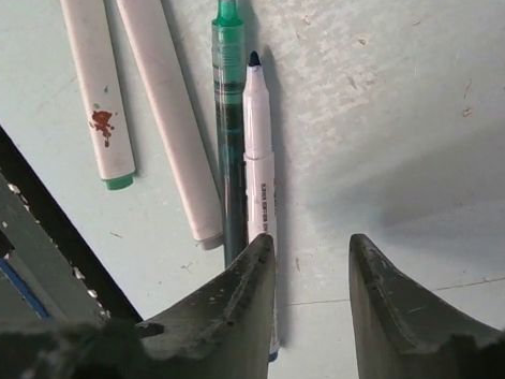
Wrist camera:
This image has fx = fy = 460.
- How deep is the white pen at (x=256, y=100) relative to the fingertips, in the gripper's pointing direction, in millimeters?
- Approximately 27 mm.
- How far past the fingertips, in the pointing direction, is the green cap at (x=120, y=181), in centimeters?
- 3.6 cm ahead.
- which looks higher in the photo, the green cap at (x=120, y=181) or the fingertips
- The green cap at (x=120, y=181) is higher in the photo.
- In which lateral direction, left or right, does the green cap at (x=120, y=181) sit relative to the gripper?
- Left for the green cap at (x=120, y=181).
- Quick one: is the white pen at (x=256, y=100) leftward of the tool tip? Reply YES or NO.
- YES
